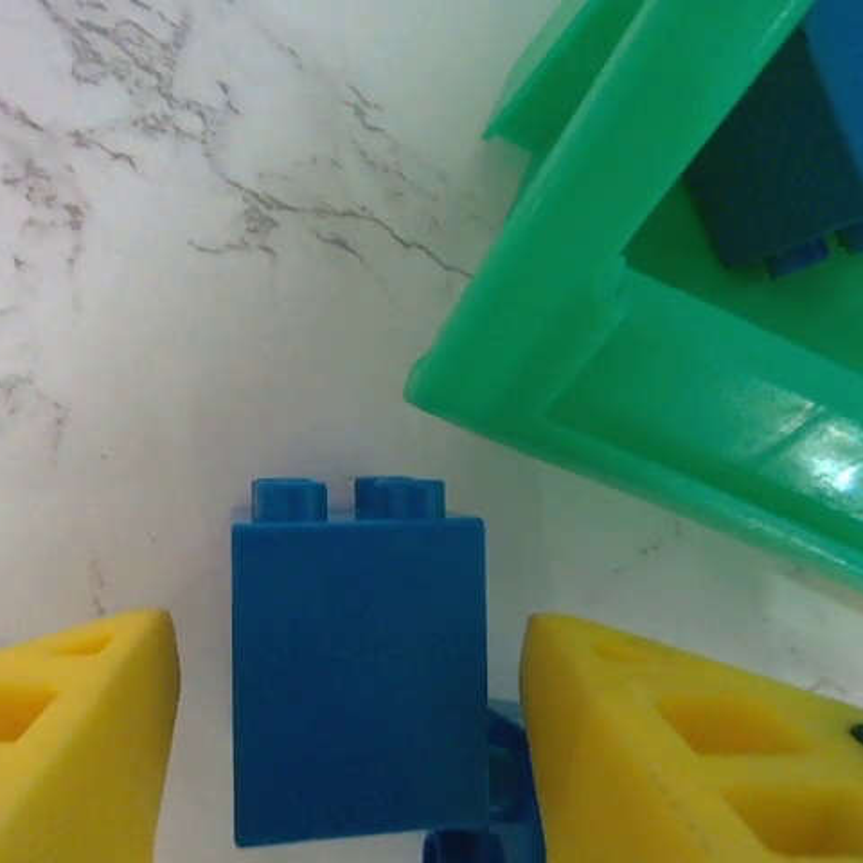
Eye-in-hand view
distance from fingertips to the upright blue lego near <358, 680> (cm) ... 1
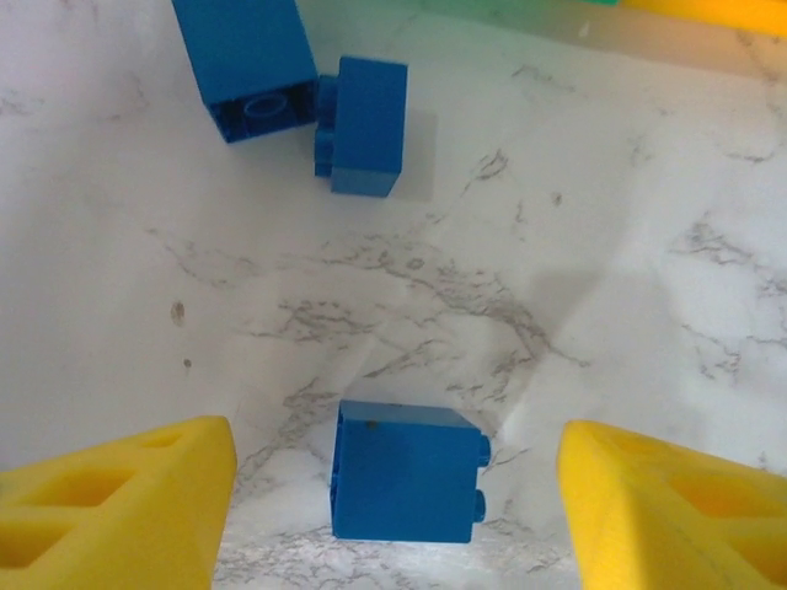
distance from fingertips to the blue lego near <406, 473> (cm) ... 4
